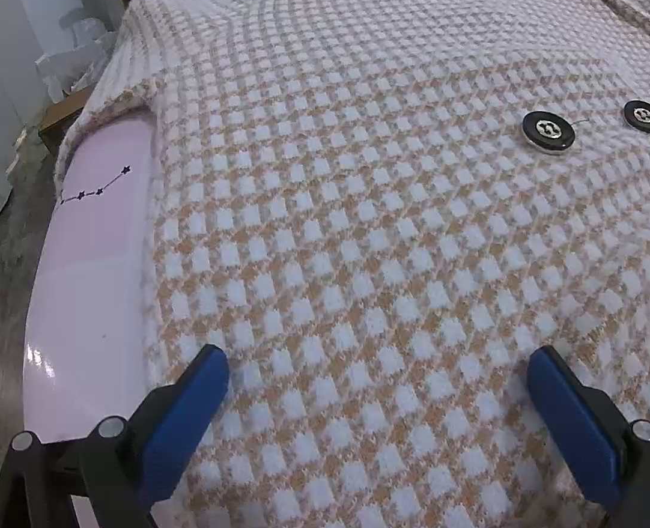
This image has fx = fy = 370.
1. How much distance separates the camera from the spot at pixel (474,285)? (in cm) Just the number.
12
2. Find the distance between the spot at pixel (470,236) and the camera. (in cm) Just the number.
13
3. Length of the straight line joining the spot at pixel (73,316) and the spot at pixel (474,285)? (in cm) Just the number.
17
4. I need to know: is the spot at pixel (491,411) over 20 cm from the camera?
No.
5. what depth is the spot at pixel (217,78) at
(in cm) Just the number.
19
